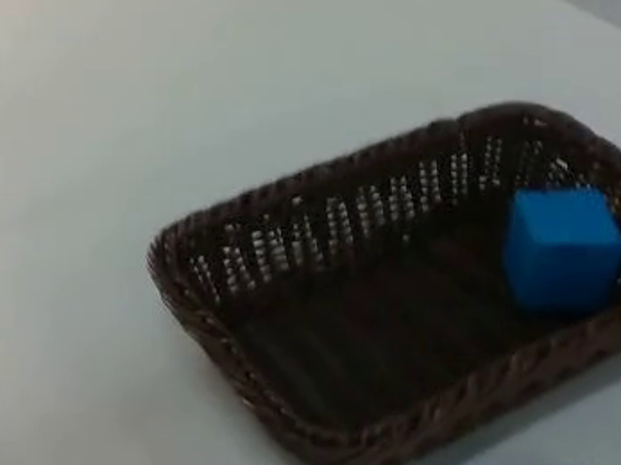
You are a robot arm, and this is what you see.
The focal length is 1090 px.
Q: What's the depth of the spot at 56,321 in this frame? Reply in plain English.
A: Looking through the camera, the spot at 56,321 is about 64.1 cm away.
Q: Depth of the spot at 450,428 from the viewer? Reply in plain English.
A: The depth of the spot at 450,428 is 54.9 cm.
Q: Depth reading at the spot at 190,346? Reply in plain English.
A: The spot at 190,346 sits 63.0 cm from the camera.
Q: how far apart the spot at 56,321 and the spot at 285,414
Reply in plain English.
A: The distance of the spot at 56,321 from the spot at 285,414 is about 19.2 cm.
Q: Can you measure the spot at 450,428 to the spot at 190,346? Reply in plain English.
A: The spot at 450,428 and the spot at 190,346 sit about 16.5 cm from each other.
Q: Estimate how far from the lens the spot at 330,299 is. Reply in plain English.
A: The distance between the lens and the spot at 330,299 is 64.9 cm.
